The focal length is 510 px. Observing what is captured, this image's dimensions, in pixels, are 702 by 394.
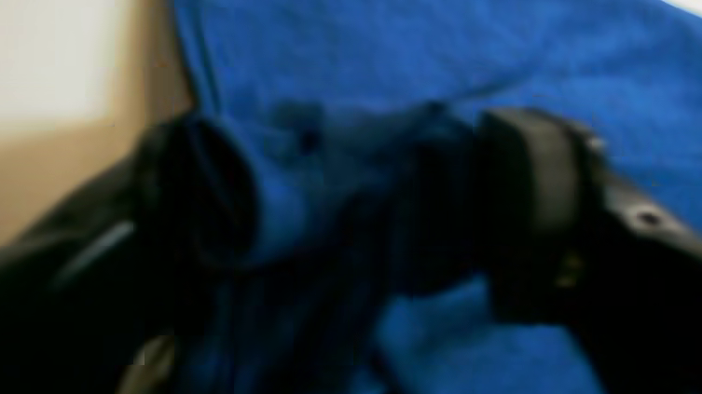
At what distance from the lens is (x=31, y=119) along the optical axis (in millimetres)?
98

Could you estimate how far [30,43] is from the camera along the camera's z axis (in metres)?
0.10

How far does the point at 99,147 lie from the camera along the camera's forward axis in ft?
0.34

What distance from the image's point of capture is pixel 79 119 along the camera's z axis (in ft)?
0.34

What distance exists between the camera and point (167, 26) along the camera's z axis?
0.11 m

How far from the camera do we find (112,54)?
0.11m

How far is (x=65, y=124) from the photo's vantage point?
0.331 ft
